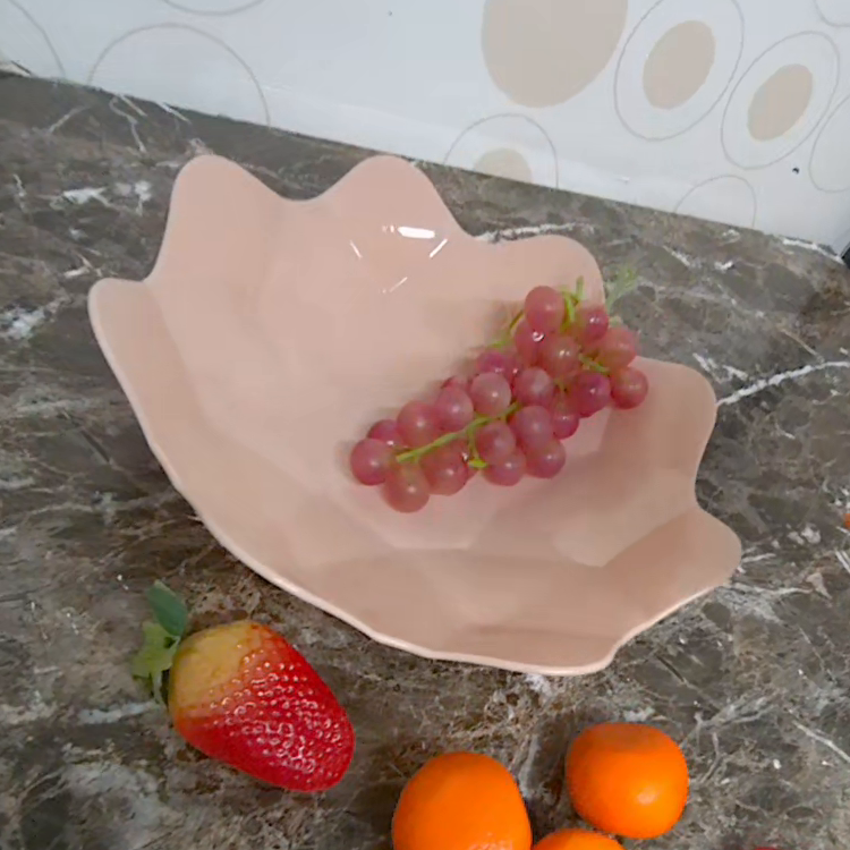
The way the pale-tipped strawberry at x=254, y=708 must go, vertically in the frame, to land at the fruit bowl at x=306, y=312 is up.
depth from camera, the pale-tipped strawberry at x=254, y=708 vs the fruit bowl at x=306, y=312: closer
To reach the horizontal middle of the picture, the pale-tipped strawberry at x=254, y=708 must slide right.
